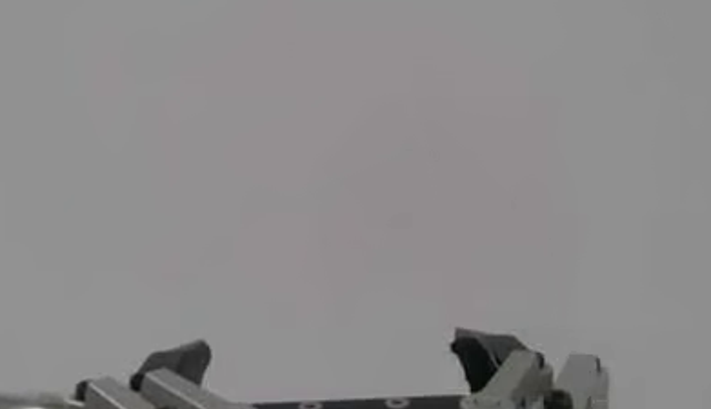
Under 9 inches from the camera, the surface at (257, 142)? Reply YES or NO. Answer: NO
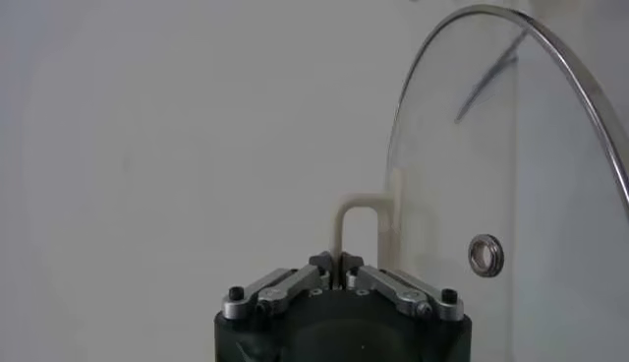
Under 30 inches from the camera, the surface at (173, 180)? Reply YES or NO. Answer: YES
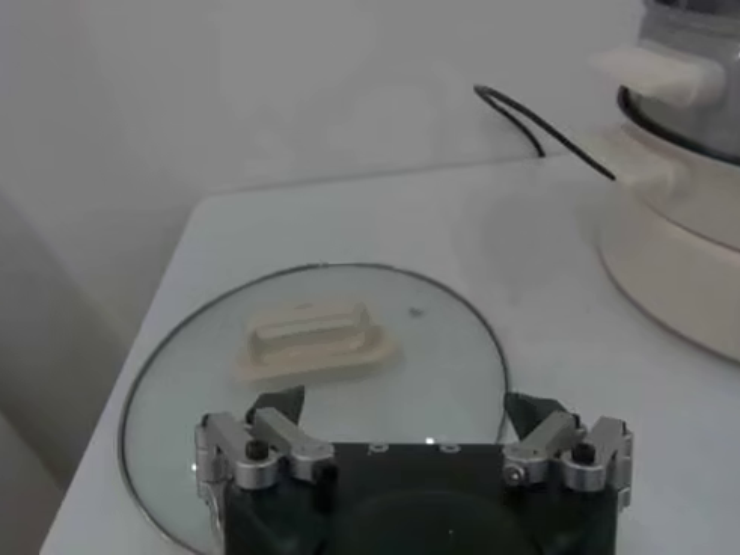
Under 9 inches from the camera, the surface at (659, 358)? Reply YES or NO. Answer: NO
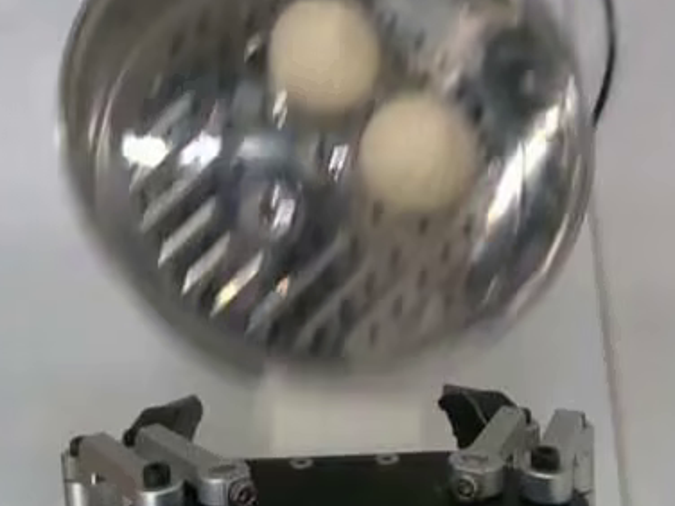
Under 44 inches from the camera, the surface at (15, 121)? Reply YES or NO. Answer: YES
